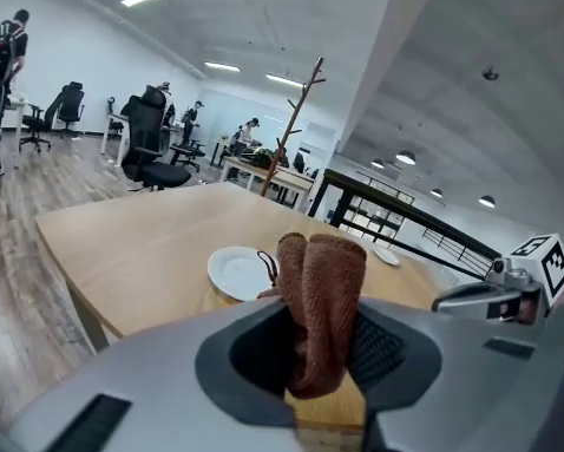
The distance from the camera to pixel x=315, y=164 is 498.5 cm.
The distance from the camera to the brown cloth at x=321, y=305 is 8.9 cm.
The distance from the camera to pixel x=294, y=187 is 175.3 cm.
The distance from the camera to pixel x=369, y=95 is 168.7 cm.
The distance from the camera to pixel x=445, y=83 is 174.2 cm.
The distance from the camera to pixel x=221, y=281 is 28.6 cm.
